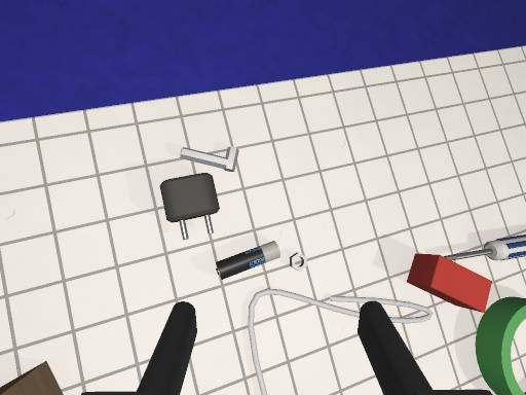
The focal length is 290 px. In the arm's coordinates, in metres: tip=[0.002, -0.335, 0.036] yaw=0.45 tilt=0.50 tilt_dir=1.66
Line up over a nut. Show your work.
Nut: at (301, 265)
Where the gripper would land: (239, 279)
Error right in the picture ≈ 0.050 m
Error up in the picture ≈ 0.010 m
Picture right, in the arm's axes = (cos(yaw), sin(yaw)) = (cos(0.45), sin(0.45)) = (0.900, 0.435)
Picture up, in the arm's axes = (-sin(yaw), cos(yaw)) = (-0.435, 0.900)
Move = error right × picture right + error up × picture up = 0.050 × (0.900, 0.435) + 0.010 × (-0.435, 0.900) = (0.041, 0.031) m
Goal = tip + move = (0.002, -0.335) + (0.041, 0.031) = (0.043, -0.304) m
Length of the move = √(0.041² + 0.031²) = 0.051 m
Lined up before moving (within 0.02 m)? 0.051 ≥ 0.02, so no
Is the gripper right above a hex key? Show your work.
Hex key: at (212, 158)
Where the gripper would land: (239, 279)
Error right in the picture ≈ -0.025 m
Error up in the picture ≈ 0.096 m
Picture right, in the arm's axes = (cos(yaw), sin(yaw)) = (cos(0.45), sin(0.45)) = (0.900, 0.435)
Picture up, in the arm's axes = (-sin(yaw), cos(yaw)) = (-0.435, 0.900)
Move = error right × picture right + error up × picture up = -0.025 × (0.900, 0.435) + 0.096 × (-0.435, 0.900) = (-0.064, 0.076) m
Goal = tip + move = (0.002, -0.335) + (-0.064, 0.076) = (-0.062, -0.259) m
Length of the move = √((-0.064)² + 0.076²) = 0.099 m
Lined up (within 0.02 m)? 0.099 ≥ 0.02, so no
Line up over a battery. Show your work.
Battery: at (248, 259)
Where the gripper would land: (239, 279)
Error right in the picture ≈ 0.004 m
Error up in the picture ≈ 0.016 m
Picture right, in the arm's axes = (cos(yaw), sin(yaw)) = (cos(0.45), sin(0.45)) = (0.900, 0.435)
Picture up, in the arm's axes = (-sin(yaw), cos(yaw)) = (-0.435, 0.900)
Move = error right × picture right + error up × picture up = 0.004 × (0.900, 0.435) + 0.016 × (-0.435, 0.900) = (-0.003, 0.016) m
Goal = tip + move = (0.002, -0.335) + (-0.003, 0.016) = (-0.001, -0.319) m
Length of the move = √((-0.003)² + 0.016²) = 0.016 m
Lined up before moving (within 0.02 m)? 0.016 < 0.02, so yes
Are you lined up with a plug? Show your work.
Plug: at (190, 200)
Where the gripper would land: (239, 279)
Error right in the picture ≈ -0.040 m
Error up in the picture ≈ 0.060 m
Picture right, in the arm's axes = (cos(yaw), sin(yaw)) = (cos(0.45), sin(0.45)) = (0.900, 0.435)
Picture up, in the arm's axes = (-sin(yaw), cos(yaw)) = (-0.435, 0.900)
Move = error right × picture right + error up × picture up = -0.040 × (0.900, 0.435) + 0.060 × (-0.435, 0.900) = (-0.062, 0.037) m
Goal = tip + move = (0.002, -0.335) + (-0.062, 0.037) = (-0.060, -0.298) m
Length of the move = √((-0.062)² + 0.037²) = 0.072 m
Lined up (within 0.02 m)? 0.072 ≥ 0.02, so no
